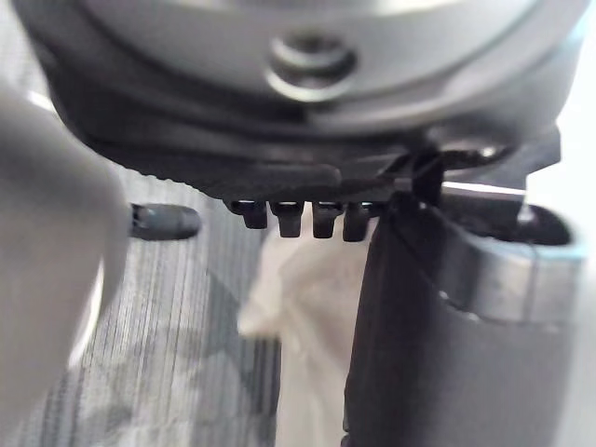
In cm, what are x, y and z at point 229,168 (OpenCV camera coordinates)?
(-1.8, -1.6, 6.4)

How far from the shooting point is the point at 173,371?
1.791 feet

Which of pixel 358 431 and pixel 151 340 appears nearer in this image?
pixel 358 431

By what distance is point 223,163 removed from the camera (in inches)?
2.41

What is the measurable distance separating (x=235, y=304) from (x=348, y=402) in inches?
22.11

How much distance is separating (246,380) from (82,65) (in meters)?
0.653

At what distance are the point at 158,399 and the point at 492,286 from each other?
25.88 inches

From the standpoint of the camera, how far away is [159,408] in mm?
532

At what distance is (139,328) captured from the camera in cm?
52.9

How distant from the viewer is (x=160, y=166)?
0.210 ft

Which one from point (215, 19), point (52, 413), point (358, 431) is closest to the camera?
point (215, 19)

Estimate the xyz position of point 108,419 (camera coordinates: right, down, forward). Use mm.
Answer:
(-366, 330, 501)

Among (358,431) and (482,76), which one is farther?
(358,431)

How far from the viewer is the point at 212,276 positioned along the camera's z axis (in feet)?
1.919

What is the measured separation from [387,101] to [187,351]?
62.5cm

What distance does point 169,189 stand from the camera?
0.563 meters

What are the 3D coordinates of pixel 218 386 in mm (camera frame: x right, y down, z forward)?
(-188, 306, 575)

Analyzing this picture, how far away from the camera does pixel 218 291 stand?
1.928 feet

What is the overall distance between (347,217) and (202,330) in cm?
55.0

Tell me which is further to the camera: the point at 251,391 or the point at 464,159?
the point at 251,391

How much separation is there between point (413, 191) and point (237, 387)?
0.645m

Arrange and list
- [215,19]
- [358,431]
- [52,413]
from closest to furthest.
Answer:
[215,19] → [358,431] → [52,413]

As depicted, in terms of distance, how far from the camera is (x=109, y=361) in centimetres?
50.8
